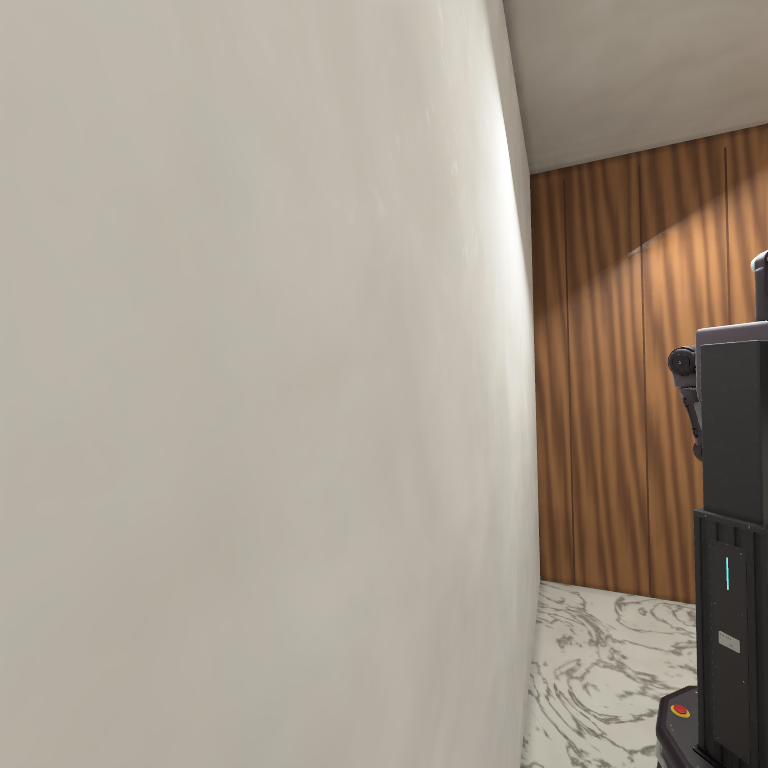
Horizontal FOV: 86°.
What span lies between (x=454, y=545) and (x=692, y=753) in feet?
3.77

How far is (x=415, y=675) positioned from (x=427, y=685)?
5.7 cm

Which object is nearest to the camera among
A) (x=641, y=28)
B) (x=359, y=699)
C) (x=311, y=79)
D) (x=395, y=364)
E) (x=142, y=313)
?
(x=142, y=313)

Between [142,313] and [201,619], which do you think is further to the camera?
[201,619]

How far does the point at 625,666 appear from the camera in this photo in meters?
1.81

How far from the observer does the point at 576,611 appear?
2.25 metres

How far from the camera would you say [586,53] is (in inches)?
64.92

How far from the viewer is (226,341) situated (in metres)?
0.21

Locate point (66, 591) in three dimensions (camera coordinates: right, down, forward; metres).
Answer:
(-0.109, 0.071, 0.140)

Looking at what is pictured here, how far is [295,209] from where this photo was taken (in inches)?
10.53

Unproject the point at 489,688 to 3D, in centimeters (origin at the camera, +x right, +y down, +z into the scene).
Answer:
(22.6, 65.2, 87.2)

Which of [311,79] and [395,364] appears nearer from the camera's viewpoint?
[311,79]

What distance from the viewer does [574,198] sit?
8.237 ft

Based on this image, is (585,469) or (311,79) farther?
(585,469)

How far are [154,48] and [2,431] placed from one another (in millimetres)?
168

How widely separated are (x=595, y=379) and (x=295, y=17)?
2.59 meters

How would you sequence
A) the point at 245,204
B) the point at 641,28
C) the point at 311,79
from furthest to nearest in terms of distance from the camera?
1. the point at 641,28
2. the point at 311,79
3. the point at 245,204

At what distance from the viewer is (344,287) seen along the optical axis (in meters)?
0.33

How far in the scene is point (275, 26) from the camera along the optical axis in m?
0.25

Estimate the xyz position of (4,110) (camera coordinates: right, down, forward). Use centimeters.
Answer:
(-11.9, -8.5, 12.7)

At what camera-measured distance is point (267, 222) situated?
9.50 inches

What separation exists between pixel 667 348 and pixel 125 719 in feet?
9.15

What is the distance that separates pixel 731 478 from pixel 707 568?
0.25 m
